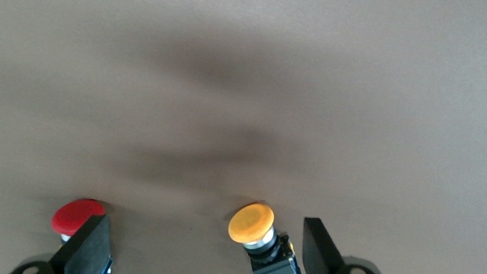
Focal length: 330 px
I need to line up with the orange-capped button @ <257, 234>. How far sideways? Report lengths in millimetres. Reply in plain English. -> To line the gripper up with the orange-capped button @ <257, 234>, it needs to move 32 millimetres right.
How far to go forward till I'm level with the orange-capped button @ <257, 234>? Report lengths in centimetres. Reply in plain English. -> Measured along the approach axis, the fingertips are short of the orange-capped button @ <257, 234> by 8.3 centimetres.
